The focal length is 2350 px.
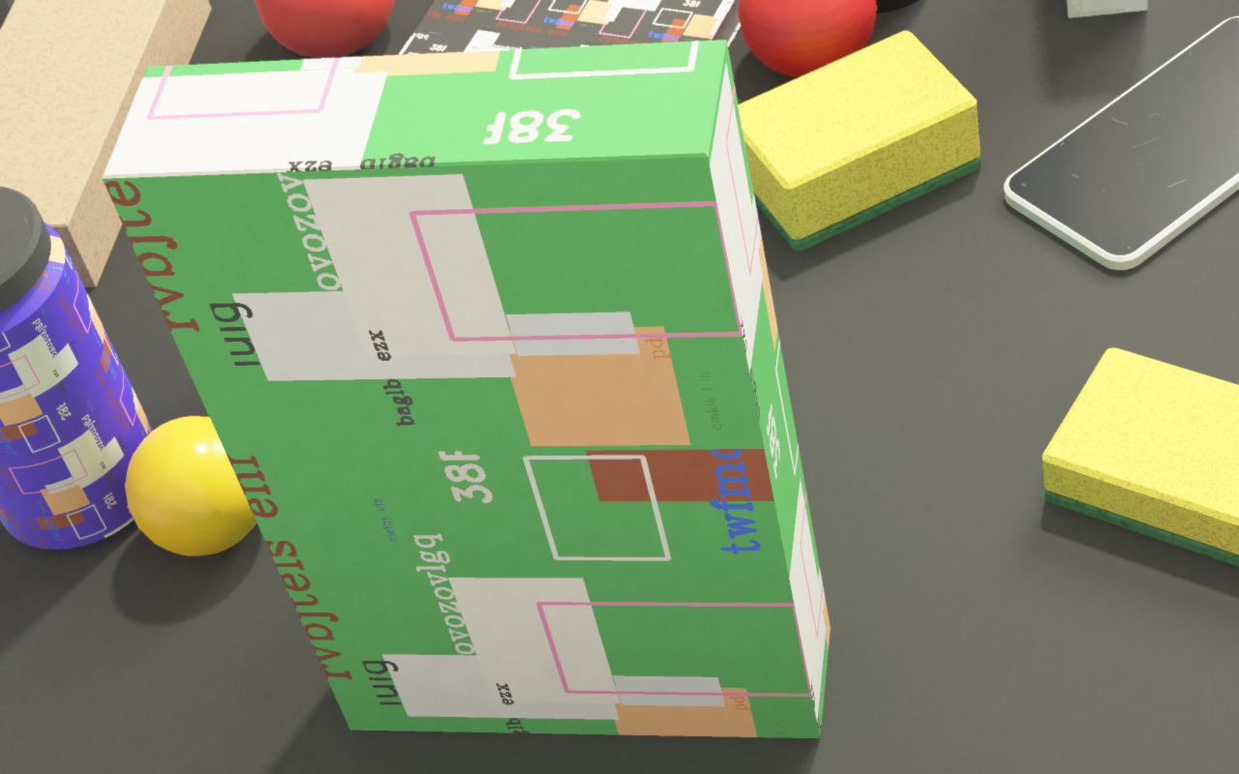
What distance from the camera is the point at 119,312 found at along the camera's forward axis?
1.077m

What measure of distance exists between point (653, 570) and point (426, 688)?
0.121 metres

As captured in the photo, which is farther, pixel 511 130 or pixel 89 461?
pixel 89 461

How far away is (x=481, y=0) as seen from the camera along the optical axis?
1158 millimetres

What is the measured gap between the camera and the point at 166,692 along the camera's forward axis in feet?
3.030

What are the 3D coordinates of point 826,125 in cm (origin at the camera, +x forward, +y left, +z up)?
(102.0, -9.0, 11.4)

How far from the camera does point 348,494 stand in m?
0.784

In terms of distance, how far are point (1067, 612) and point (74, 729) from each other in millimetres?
385

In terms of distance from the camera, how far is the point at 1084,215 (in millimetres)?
1002

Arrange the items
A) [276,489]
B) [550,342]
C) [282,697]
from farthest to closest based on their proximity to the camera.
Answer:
[282,697]
[276,489]
[550,342]

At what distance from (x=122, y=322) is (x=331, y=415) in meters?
0.347

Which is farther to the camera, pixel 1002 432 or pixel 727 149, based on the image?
pixel 1002 432

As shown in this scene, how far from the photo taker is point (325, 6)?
1.131 metres

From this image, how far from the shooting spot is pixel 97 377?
93.5cm

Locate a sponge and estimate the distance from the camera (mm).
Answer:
(858,139), 1010 mm

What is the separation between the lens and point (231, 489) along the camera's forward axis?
934 mm

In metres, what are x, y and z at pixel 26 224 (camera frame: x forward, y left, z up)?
(0.896, 0.226, 0.062)

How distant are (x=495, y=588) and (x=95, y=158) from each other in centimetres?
38.4
